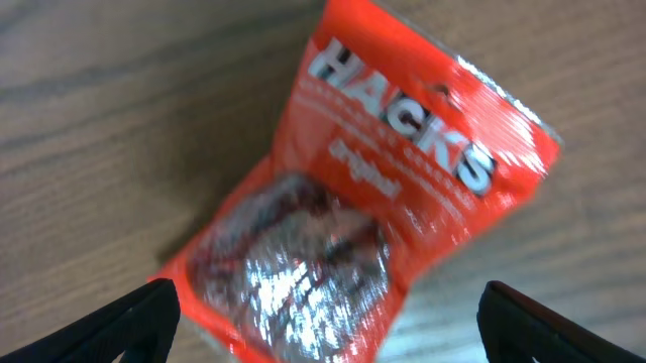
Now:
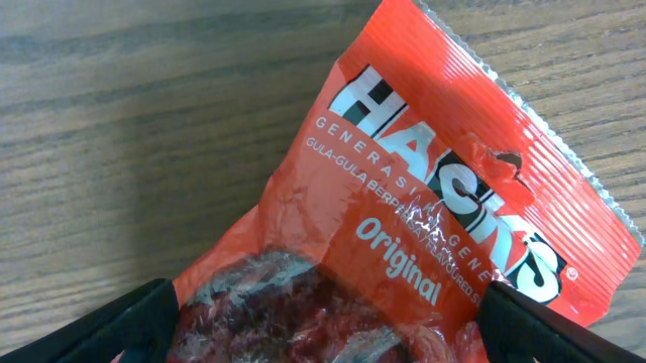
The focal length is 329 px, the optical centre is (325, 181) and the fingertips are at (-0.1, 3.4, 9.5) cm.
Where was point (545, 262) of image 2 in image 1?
[479, 162]
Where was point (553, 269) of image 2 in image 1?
[486, 167]
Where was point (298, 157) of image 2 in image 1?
[290, 110]
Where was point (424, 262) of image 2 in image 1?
[385, 171]
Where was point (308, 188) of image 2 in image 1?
[297, 129]
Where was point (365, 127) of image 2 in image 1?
[333, 82]
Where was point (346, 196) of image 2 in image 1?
[323, 132]
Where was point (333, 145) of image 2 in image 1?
[312, 98]
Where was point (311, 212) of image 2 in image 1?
[300, 145]
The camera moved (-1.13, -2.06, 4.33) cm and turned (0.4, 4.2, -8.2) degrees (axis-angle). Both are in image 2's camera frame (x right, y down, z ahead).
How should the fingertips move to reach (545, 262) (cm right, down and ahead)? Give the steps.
In image 1: (479, 162)
Lens distortion: small
Corrected for the turn = (479, 162) rotated by (-0.4, -4.2, 8.2) degrees = (451, 185)
Parallax in x = 451 − 545 = -94 px
Pixels from centre = 451 − 325 = 126 px
Depth = (focal length × move right − pixels from centre × move ahead) ÷ parallax = (329 × (-1.13) − 126 × 4.33) ÷ (-94) = (-371.77 − 545.58) ÷ (-94) = -917.35 ÷ (-94) = 9.8 cm
Right of the camera = (x − centre x) × depth ÷ focal length = (545 − 325) × 9.8 ÷ 329 = 6.6 cm
Down from the camera = (y − centre y) × depth ÷ focal length = (262 − 181) × 9.8 ÷ 329 = 2.4 cm
Offset = (right, down, depth) − fingertips = (6.6, 2.4, 9.8) − (-0.1, 3.4, 9.5) = (6.7, -1.0, 0.3) cm
Between the fingers? no
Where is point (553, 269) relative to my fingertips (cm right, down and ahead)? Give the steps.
In image 1: (486, 167)
Lens distortion: small
Corrected for the turn = (486, 167) rotated by (-0.4, -4.2, 8.2) degrees = (457, 190)
Parallax in x = 457 − 553 = -96 px
Pixels from centre = 457 − 325 = 132 px
Depth = (focal length × move right − pixels from centre × move ahead) ÷ parallax = (329 × (-1.13) − 132 × 4.33) ÷ (-96) = (-371.77 − 571.56) ÷ (-96) = -943.33 ÷ (-96) = 9.8 cm
Right of the camera = (x − centre x) × depth ÷ focal length = (553 − 325) × 9.8 ÷ 329 = 6.8 cm
Down from the camera = (y − centre y) × depth ÷ focal length = (269 − 181) × 9.8 ÷ 329 = 2.6 cm
Offset = (right, down, depth) − fingertips = (6.8, 2.6, 9.8) − (-0.1, 3.4, 9.5) = (6.9, -0.8, 0.3) cm
Between the fingers? no
